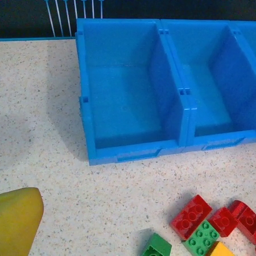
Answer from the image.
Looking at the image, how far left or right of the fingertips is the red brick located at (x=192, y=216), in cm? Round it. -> Right: 6 centimetres
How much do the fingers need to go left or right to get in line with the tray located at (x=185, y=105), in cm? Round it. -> Right: 5 centimetres
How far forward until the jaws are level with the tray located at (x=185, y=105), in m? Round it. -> 0.23 metres
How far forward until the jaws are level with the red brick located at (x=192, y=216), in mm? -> 168 millimetres
